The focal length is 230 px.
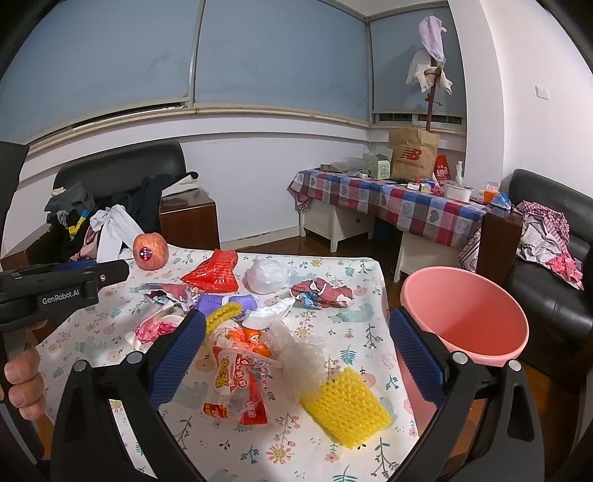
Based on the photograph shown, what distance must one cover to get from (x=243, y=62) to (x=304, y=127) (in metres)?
0.687

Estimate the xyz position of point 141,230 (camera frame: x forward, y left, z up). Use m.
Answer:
(0.672, 0.555, 0.049)

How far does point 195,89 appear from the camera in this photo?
1059 mm

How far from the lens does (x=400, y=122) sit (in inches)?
66.95

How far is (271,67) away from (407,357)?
5.762 ft

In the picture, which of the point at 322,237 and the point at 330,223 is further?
the point at 322,237

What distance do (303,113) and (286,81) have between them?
28.6 centimetres

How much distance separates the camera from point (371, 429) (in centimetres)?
14.2

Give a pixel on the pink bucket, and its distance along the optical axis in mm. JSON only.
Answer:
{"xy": [467, 315], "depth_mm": 340}

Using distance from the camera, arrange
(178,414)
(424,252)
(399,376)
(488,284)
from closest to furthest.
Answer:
(178,414), (399,376), (488,284), (424,252)

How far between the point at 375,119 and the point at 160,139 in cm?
188.2

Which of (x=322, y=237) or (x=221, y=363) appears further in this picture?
(x=322, y=237)

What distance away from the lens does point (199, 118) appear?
1124 mm

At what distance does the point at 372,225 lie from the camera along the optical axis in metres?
1.810

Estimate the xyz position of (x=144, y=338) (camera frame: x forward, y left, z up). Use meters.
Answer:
(0.225, 0.195, -0.120)

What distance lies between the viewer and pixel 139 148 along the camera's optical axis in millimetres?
922

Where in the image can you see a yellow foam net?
(347,408)

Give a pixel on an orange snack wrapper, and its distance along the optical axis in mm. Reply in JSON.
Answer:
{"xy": [237, 386], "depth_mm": 170}

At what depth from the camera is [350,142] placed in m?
1.902

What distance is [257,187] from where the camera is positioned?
1579 millimetres
